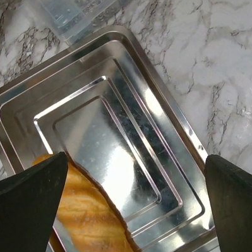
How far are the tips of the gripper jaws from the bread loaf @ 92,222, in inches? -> approximately 7.8 inches
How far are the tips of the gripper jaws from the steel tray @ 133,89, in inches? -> approximately 9.1 inches
